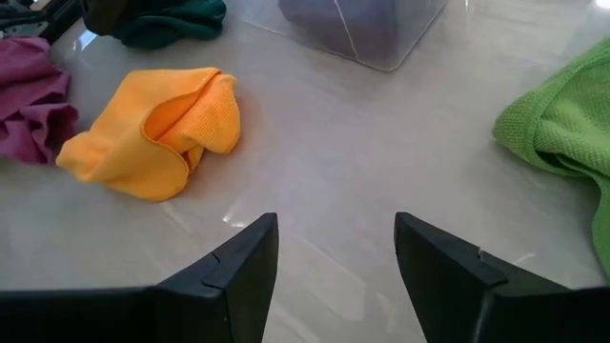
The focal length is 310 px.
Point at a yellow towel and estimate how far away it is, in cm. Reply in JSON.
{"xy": [168, 118], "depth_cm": 26.8}
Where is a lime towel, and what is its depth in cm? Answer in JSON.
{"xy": [551, 128], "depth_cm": 18.6}
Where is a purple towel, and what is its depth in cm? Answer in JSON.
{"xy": [39, 117], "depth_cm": 34.2}
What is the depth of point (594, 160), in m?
0.17
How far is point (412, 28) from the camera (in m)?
0.26
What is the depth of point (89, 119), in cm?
38.1
